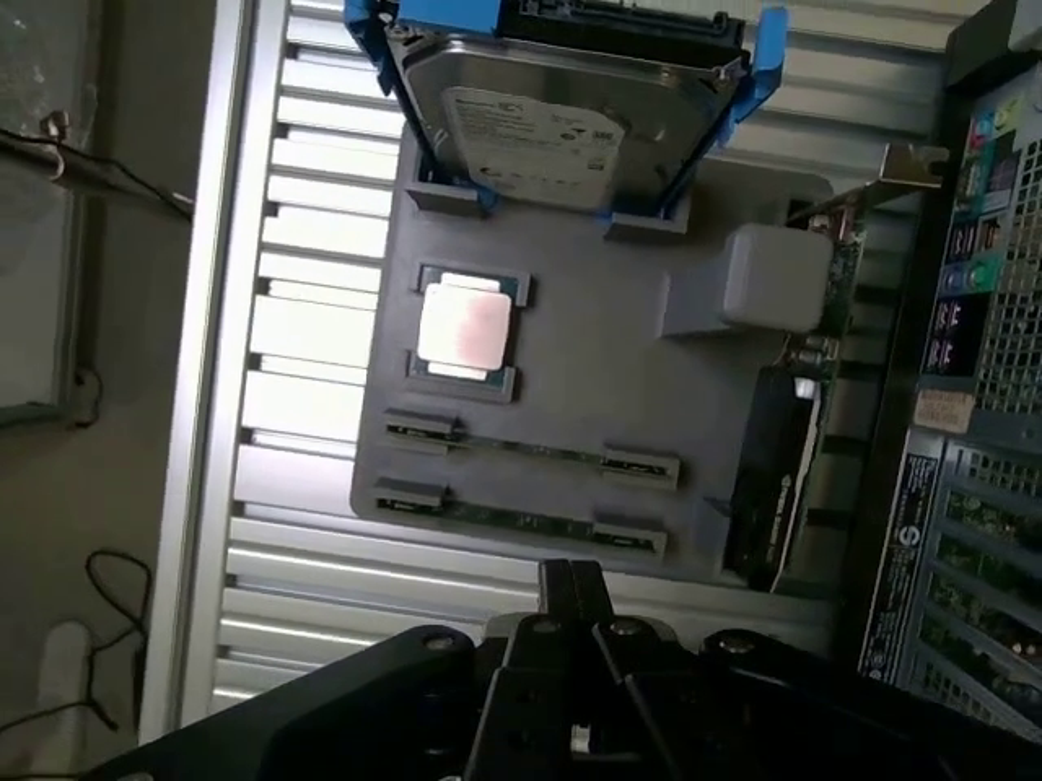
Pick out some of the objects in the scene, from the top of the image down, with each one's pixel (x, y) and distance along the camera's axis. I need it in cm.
- computer processor: [596, 106], 19.5 cm
- silver hard drive: [544, 124], 21.5 cm
- computer processor: [464, 327], 30.9 cm
- gray plastic tray: [586, 352], 32.2 cm
- green RAM stick: [443, 431], 30.5 cm
- green RAM stick: [393, 495], 31.1 cm
- black computer case: [941, 586], 29.4 cm

